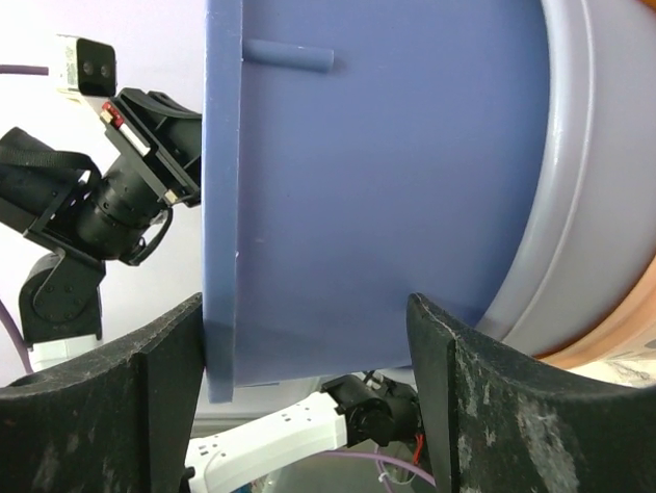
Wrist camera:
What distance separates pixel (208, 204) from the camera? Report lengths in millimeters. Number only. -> 109
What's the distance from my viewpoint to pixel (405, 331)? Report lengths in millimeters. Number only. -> 144
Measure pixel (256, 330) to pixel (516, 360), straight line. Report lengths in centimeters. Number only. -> 7.7
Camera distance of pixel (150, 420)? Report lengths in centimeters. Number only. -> 8.8
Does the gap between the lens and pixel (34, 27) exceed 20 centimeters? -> yep
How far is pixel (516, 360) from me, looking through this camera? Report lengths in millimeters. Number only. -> 82
